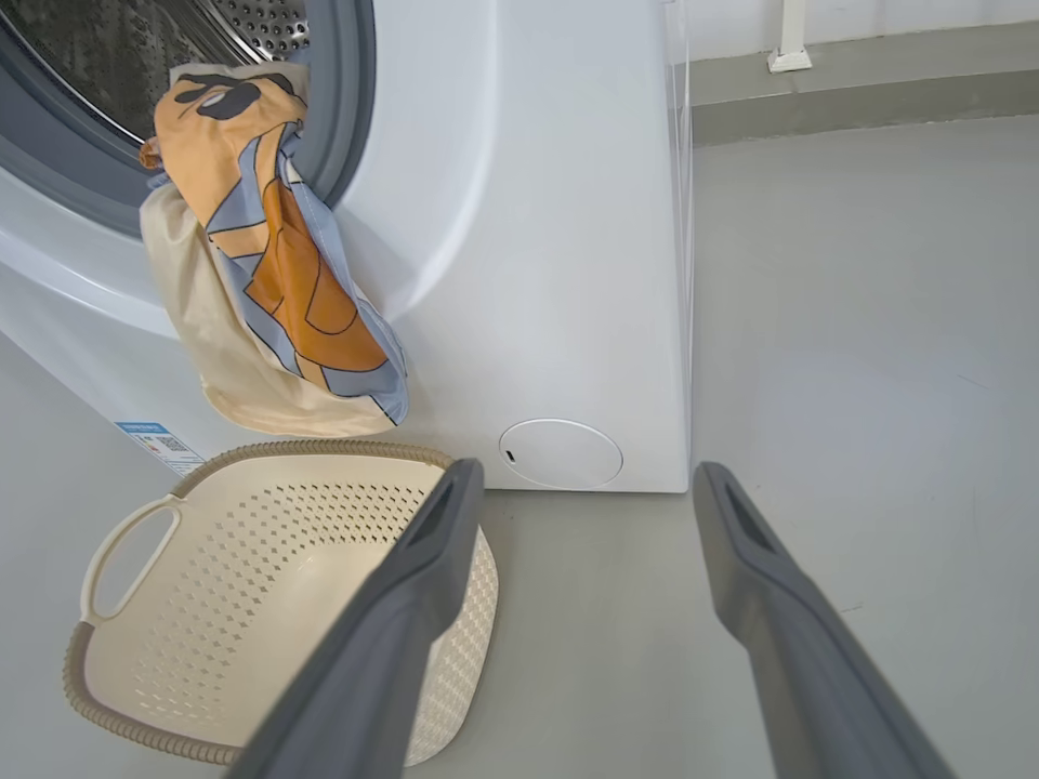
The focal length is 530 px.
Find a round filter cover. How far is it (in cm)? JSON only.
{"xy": [562, 452], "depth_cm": 43.6}
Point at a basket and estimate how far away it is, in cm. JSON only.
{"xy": [236, 606], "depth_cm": 46.6}
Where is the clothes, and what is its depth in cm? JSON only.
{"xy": [268, 271], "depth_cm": 31.8}
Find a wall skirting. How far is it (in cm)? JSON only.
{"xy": [961, 75], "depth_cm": 82.0}
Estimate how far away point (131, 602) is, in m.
0.387
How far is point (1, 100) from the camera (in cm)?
31.3
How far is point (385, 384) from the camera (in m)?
0.363
